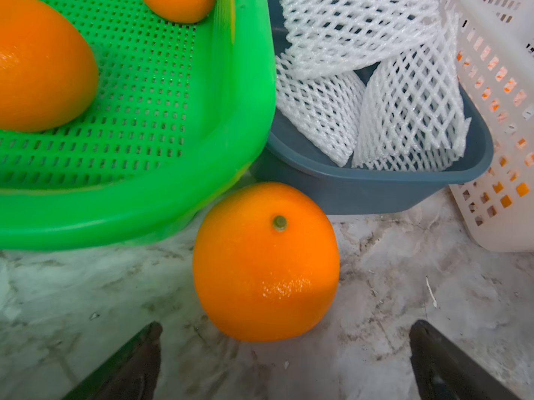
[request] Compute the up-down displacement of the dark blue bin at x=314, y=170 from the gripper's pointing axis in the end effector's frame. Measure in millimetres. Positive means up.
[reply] 44
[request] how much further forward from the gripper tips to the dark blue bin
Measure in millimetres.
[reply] 46
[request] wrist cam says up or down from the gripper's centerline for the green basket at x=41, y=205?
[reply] up
